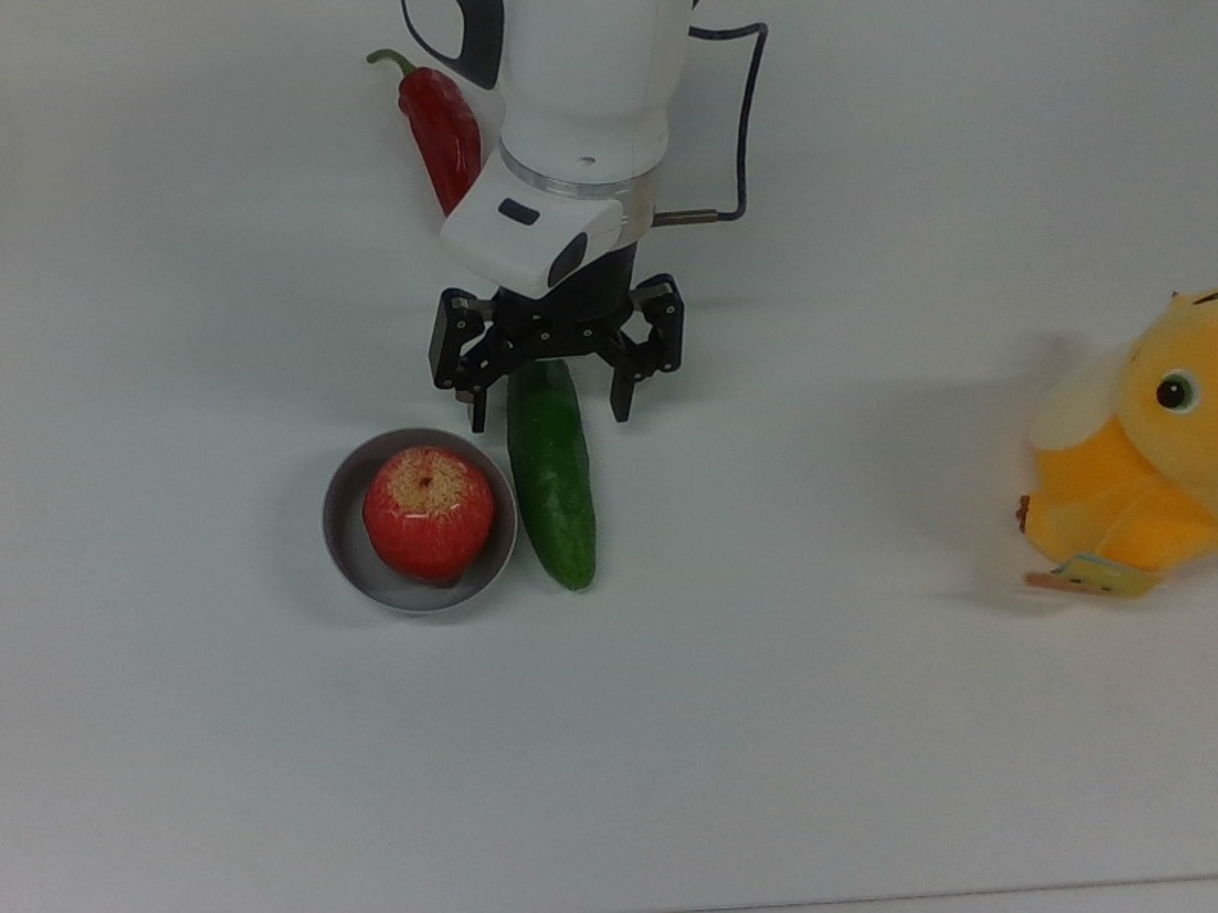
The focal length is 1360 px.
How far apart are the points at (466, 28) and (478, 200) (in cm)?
8.7
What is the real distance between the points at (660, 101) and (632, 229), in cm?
7.9
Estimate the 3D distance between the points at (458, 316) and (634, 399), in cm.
14.5
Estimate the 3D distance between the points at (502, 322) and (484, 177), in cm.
11.2
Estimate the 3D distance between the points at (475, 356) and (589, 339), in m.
0.076
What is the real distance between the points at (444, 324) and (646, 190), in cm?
16.0
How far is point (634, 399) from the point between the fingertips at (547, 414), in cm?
5.6
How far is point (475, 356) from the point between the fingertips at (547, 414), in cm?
6.9
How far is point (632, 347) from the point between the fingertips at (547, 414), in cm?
7.1
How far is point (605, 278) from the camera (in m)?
0.743
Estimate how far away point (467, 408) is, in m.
0.845
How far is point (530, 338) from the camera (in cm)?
79.3
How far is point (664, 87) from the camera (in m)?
0.658
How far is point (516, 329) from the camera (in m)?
0.796
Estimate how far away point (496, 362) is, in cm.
80.8
